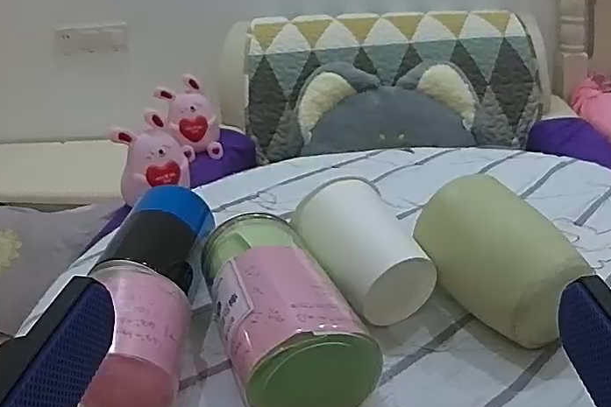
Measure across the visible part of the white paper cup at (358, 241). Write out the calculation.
Real span: about 10.3 cm
Edge pixels: (318, 188), (414, 313)
Span in pixels = sqrt((414 - 318)^2 + (313 - 188)^2) = 158 px
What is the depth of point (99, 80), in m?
1.455
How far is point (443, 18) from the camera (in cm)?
126.6
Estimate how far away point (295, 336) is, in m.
0.222
